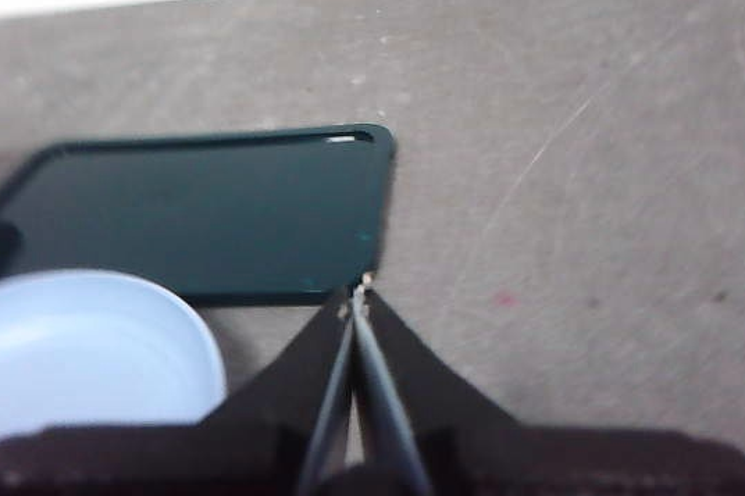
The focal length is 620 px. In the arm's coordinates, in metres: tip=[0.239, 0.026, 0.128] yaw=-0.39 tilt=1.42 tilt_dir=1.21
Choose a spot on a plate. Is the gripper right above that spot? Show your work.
Plate: pixel (53, 367)
Going straight down, the gripper lands: below the picture
Gap right in the picture ≈ -0.159 m
Gap up in the picture ≈ 0.118 m
Picture right, in the arm's axes = (cos(yaw), sin(yaw)) = (cos(-0.39), sin(-0.39)) = (0.925, -0.380)
Picture up, in the arm's axes = (-sin(yaw), cos(yaw)) = (0.380, 0.925)
Move = gap right × picture right + gap up × picture up = -0.159 × (0.925, -0.380) + 0.118 × (0.380, 0.925) = (-0.102, 0.170) m
Goal = tip + move = (0.239, 0.026) + (-0.102, 0.170) = (0.137, 0.196) m
Distance to move = √((-0.102)² + 0.170²) = 0.198 m
Lined up (within 0.02 m)? 0.198 ≥ 0.02, so no
